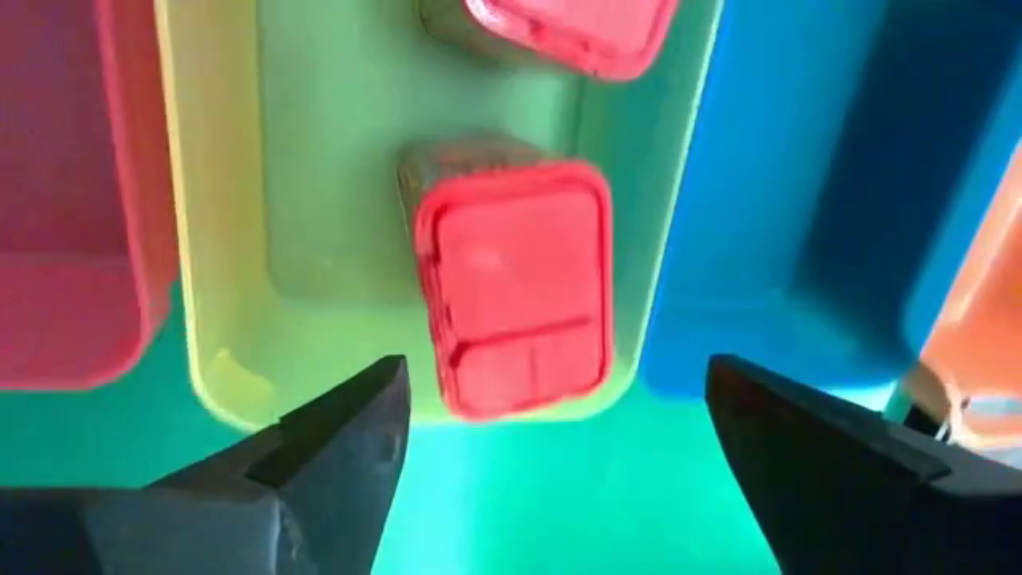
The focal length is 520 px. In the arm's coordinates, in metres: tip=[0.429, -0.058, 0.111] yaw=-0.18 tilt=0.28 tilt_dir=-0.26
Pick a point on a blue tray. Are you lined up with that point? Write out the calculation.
Blue tray: pixel (859, 122)
Spot straight below the gripper: (542, 345)
Offset right in the image ~ 0.168 m
Offset up in the image ~ 0.044 m
Image right, in the arm's axes = (cos(yaw), sin(yaw)) = (cos(-0.18), sin(-0.18)) = (0.984, -0.179)
Image up, in the arm's axes = (-sin(yaw), cos(yaw)) = (0.179, 0.984)
Move = offset right * image right + offset up * image up = 0.168 * (0.984, -0.179) + 0.044 * (0.179, 0.984) = (0.173, 0.013) m
Goal = tip + move = (0.429, -0.058) + (0.173, 0.013) = (0.602, -0.045) m
Distance to move = sqrt(0.173**2 + 0.013**2) = 0.173 m
Lined up (within 0.02 m)? 0.173 >= 0.02, so no
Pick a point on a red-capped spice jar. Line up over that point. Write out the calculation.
Red-capped spice jar: pixel (505, 205)
Spot straight below the gripper: (542, 345)
Offset right in the image ~ -0.009 m
Offset up in the image ~ 0.033 m
Image right, in the arm's axes = (cos(yaw), sin(yaw)) = (cos(-0.18), sin(-0.18)) = (0.984, -0.179)
Image up, in the arm's axes = (-sin(yaw), cos(yaw)) = (0.179, 0.984)
Move = offset right * image right + offset up * image up = -0.009 * (0.984, -0.179) + 0.033 * (0.179, 0.984) = (-0.003, 0.034) m
Goal = tip + move = (0.429, -0.058) + (-0.003, 0.034) = (0.426, -0.024) m
Distance to move = sqrt((-0.003)**2 + 0.034**2) = 0.034 m
Lined up before the move (within 0.02 m)? 0.034 >= 0.02, so no
